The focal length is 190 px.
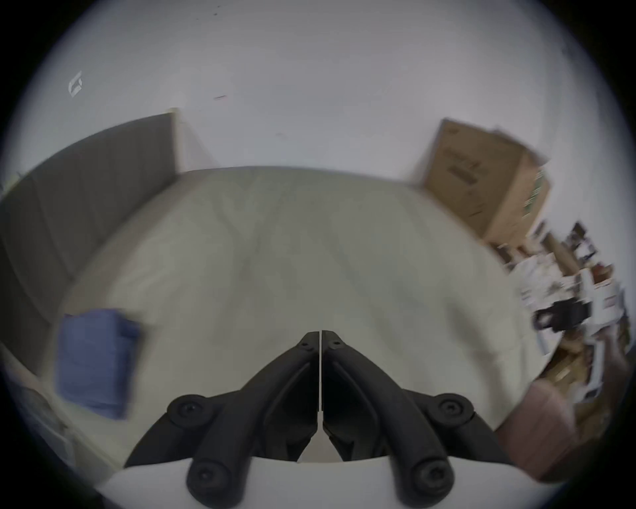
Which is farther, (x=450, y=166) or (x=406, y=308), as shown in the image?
(x=450, y=166)

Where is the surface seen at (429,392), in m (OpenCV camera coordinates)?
(0.175, 0.216, 0.210)

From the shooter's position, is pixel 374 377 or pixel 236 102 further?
pixel 236 102

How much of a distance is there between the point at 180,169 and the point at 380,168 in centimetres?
117.8

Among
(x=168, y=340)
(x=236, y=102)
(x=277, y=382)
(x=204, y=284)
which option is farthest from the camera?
(x=236, y=102)

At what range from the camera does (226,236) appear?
1.363ft

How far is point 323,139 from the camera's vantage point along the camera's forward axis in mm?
876

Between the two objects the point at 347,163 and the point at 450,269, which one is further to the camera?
the point at 347,163

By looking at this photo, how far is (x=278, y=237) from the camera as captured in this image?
44.0cm

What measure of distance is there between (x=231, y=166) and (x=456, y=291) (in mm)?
1129

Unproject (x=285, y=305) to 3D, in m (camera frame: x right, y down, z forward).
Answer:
(-0.056, 0.083, 0.307)

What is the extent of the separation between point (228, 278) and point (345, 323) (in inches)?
8.94

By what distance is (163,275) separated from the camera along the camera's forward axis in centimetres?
29.7

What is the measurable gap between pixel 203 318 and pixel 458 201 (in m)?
1.125

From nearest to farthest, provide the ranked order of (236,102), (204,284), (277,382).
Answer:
(277,382), (204,284), (236,102)

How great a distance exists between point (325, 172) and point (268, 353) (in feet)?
2.941

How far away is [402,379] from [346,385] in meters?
0.242

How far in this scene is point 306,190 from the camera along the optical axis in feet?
2.244

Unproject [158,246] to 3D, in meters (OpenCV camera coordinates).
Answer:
(-0.389, -0.021, 0.353)

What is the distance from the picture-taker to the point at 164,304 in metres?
0.254

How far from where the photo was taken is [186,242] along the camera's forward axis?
1.247 ft

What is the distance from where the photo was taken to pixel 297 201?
60.3 cm

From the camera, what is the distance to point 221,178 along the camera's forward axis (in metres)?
0.713
